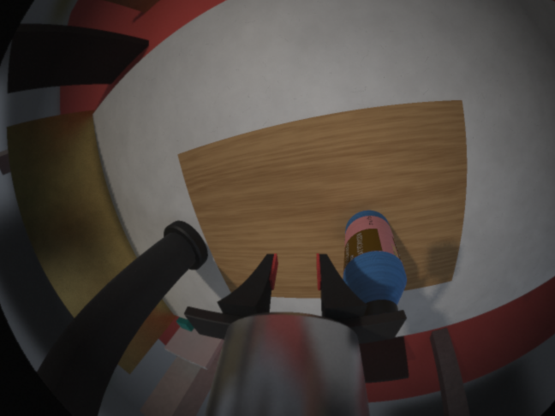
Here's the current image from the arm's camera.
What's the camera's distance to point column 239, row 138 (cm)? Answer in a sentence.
It's roughly 23.0 cm from the lens.

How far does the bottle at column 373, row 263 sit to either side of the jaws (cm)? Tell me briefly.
Looks like 5.6 cm right.

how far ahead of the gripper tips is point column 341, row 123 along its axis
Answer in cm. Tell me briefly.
11.1 cm more.

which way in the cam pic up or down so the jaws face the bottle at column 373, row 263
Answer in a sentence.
Shift down, then it points at the bottle at column 373, row 263.

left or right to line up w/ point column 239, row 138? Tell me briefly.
Left!

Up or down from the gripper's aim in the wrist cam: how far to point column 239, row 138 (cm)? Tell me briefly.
Should be 6.0 cm up.

